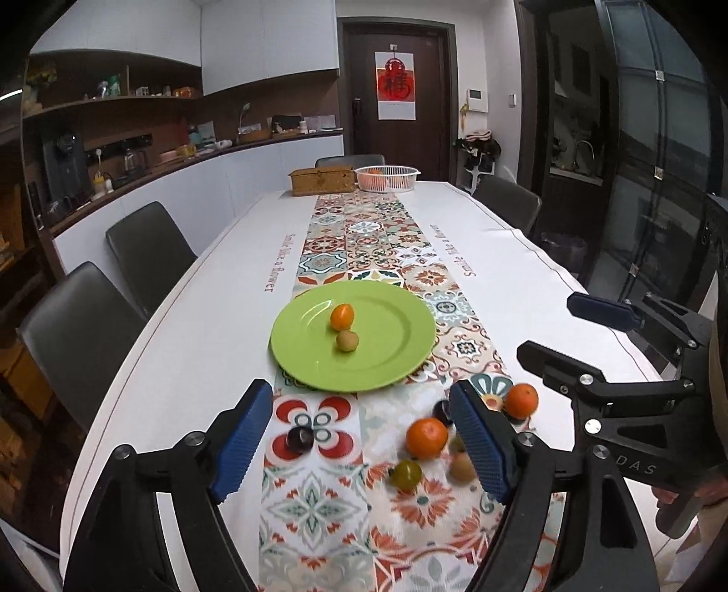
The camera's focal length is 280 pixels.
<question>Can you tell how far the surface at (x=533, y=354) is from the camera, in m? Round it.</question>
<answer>That's 0.13m.</answer>
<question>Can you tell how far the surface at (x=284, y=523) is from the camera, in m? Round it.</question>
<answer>That's 0.19m.</answer>
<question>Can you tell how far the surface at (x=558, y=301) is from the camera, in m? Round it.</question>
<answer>That's 0.42m.</answer>
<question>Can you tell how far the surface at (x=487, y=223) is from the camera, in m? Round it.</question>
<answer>That's 0.74m.</answer>
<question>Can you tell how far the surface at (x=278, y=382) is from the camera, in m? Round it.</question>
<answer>That's 0.32m.</answer>
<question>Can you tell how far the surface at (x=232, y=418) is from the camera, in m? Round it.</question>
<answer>That's 0.09m.</answer>
